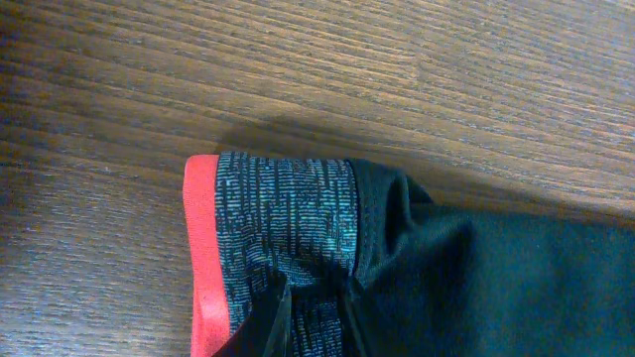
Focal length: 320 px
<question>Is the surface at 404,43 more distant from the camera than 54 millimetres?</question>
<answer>yes</answer>
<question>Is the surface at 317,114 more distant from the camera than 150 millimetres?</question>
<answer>no</answer>
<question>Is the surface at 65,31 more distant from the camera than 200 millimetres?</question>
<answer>no</answer>
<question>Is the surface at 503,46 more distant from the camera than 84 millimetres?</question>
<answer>yes</answer>
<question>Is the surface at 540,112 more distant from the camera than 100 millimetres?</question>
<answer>yes</answer>
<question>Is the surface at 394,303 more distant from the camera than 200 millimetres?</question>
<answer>no</answer>
